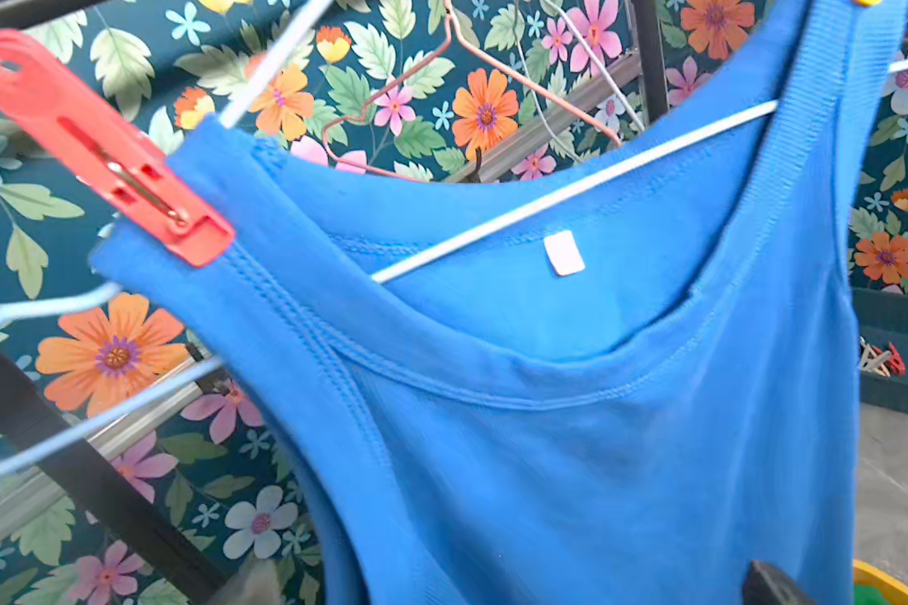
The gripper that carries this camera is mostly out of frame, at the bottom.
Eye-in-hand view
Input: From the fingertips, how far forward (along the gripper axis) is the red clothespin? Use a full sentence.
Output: Measured along the approach axis, the fingertips are short of the red clothespin by 69 mm.
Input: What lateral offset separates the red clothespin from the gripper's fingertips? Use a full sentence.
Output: Seen from the wrist camera, the red clothespin is offset from the fingertips by 101 mm to the left.
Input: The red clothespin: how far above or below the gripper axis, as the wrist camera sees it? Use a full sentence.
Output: Measured in the wrist cam image, the red clothespin's vertical distance from the end effector's aim line is 54 mm up.
